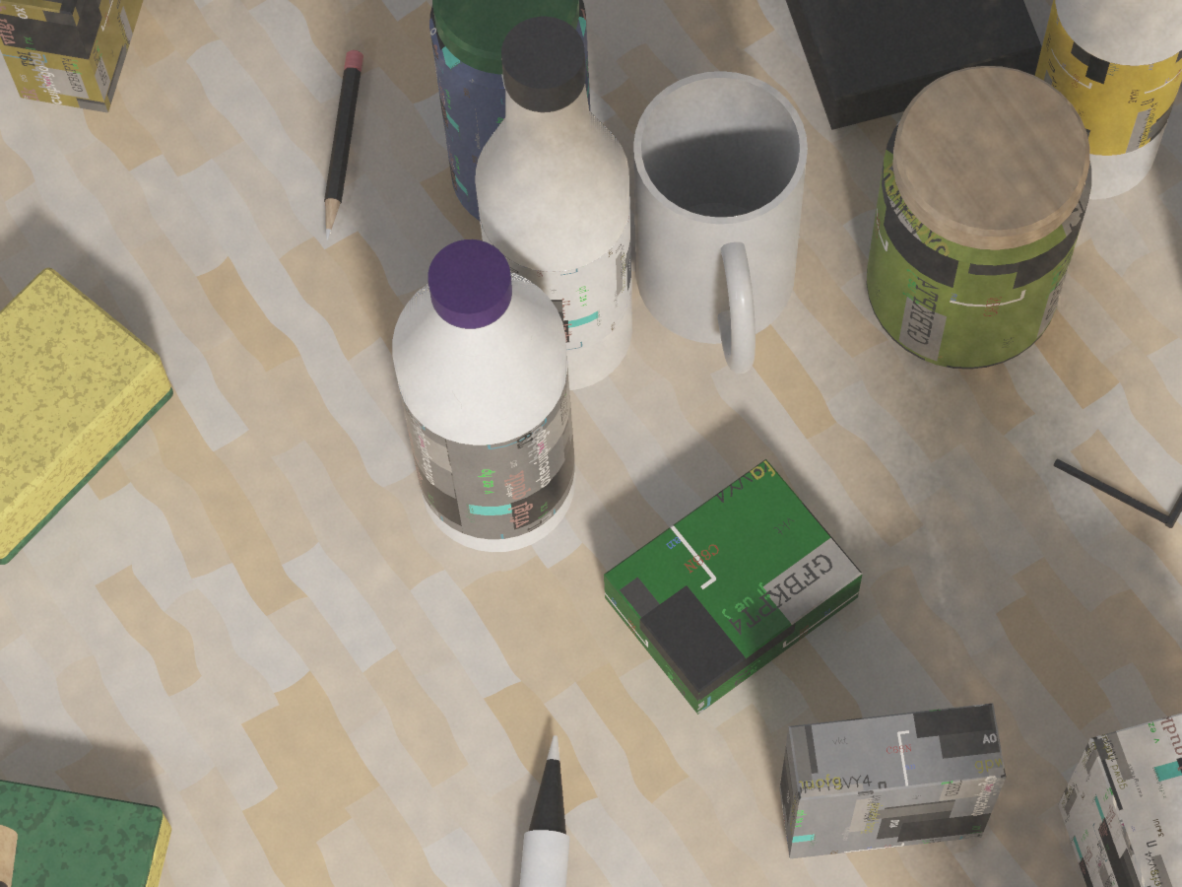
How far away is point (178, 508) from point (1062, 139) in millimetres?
399

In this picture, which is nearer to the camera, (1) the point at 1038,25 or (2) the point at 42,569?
(2) the point at 42,569

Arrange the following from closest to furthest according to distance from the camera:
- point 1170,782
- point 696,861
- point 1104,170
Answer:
point 1170,782 → point 696,861 → point 1104,170

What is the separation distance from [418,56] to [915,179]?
0.911 feet

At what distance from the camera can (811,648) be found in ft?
3.78

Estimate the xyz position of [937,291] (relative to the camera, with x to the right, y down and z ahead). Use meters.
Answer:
(0.141, -0.062, 1.133)

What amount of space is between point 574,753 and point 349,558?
5.04 inches

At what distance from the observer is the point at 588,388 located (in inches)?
47.24

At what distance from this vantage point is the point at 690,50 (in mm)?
1264

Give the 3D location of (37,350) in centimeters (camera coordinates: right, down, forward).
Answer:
(-23.2, -3.9, 117.1)

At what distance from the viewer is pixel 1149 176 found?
1.23m

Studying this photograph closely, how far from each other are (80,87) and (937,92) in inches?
15.27

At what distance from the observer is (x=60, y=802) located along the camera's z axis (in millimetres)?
1104

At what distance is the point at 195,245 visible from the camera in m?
1.23

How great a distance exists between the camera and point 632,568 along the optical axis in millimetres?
1135

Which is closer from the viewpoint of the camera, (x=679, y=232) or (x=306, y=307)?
(x=679, y=232)

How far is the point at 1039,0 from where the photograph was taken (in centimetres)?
127.0
